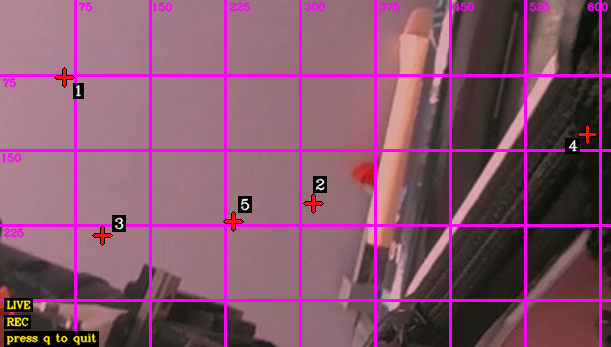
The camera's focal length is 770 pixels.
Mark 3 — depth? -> Maybe 0.782m.
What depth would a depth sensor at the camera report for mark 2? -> Roughly 0.814m from the viewpoint.
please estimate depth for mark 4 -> 0.094m or so.
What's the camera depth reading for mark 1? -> About 0.741m from the camera.
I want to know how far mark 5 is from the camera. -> That's 0.803m.
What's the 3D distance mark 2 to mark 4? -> Roughly 0.721m in a straight line.
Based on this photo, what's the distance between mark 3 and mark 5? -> Around 0.125m.
